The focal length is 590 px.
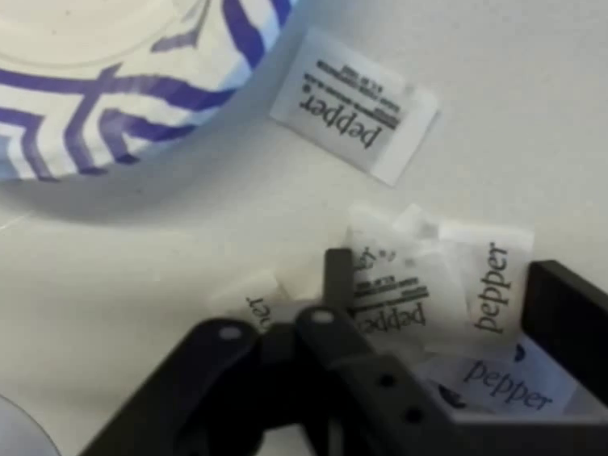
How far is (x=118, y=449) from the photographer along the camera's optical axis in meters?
0.09

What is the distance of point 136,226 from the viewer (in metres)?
0.18

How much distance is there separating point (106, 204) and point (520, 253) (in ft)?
0.39

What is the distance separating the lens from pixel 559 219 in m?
0.15

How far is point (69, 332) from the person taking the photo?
0.636 feet

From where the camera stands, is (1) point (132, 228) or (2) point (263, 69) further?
(1) point (132, 228)

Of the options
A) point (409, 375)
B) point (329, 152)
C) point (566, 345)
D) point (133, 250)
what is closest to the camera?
point (409, 375)

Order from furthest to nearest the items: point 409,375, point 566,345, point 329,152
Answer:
point 329,152 → point 566,345 → point 409,375

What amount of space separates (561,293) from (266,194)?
8.1 centimetres

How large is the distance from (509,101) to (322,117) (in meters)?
0.05

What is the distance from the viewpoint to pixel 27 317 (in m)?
0.20

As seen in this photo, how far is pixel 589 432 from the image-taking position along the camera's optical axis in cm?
9.1

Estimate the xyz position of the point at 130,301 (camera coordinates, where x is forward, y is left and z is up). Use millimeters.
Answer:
(186, 53, -23)

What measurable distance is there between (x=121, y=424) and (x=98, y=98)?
0.08 meters

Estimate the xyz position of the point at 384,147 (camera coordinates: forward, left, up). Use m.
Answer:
(0.155, -0.021, 0.021)

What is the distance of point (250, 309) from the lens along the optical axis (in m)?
0.18

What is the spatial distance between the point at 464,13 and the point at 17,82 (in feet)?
0.36

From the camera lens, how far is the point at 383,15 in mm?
144

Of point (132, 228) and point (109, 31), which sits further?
point (132, 228)

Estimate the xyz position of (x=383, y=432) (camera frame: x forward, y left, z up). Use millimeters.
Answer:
(83, -11, -29)

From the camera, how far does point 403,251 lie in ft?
0.52

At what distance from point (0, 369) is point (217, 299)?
3.31 inches

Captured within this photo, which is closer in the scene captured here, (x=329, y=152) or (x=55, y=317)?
(x=329, y=152)
